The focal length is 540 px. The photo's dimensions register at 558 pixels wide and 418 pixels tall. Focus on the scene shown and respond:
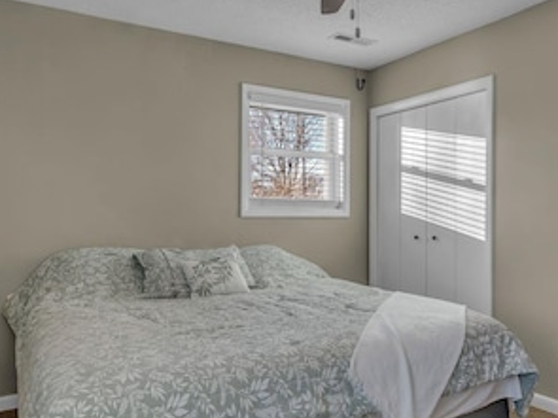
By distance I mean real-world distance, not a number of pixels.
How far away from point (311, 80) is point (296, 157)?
26.1 inches

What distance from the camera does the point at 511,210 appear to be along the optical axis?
11.3ft

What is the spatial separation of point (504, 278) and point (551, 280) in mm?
358

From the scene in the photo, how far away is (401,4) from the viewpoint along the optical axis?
130 inches

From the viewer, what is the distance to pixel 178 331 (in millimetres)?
2383

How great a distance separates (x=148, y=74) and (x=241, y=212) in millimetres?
1190

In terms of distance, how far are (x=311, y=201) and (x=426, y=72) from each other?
1.40 m

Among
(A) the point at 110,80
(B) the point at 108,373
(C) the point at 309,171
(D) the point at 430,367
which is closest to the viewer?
(B) the point at 108,373

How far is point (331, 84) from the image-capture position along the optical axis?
15.3 ft

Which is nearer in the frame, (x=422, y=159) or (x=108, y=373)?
(x=108, y=373)

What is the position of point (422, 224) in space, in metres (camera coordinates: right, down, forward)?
(1.14, 0.12, 4.17)

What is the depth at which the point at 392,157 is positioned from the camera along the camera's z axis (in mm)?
4504

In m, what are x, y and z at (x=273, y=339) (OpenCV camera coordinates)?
(-0.01, 0.53, 2.21)

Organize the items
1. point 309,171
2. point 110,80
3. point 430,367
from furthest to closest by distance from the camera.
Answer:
point 309,171 > point 110,80 > point 430,367

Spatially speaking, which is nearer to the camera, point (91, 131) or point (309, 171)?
point (91, 131)

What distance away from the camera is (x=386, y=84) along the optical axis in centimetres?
460

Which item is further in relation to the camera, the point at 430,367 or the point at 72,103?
the point at 72,103

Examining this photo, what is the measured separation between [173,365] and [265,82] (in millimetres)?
2907

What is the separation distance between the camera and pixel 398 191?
174 inches

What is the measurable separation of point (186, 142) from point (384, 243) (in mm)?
1842

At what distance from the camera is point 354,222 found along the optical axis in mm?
4745

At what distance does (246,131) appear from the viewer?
14.0ft

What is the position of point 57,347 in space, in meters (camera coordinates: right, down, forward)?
(-0.84, 0.54, 2.21)
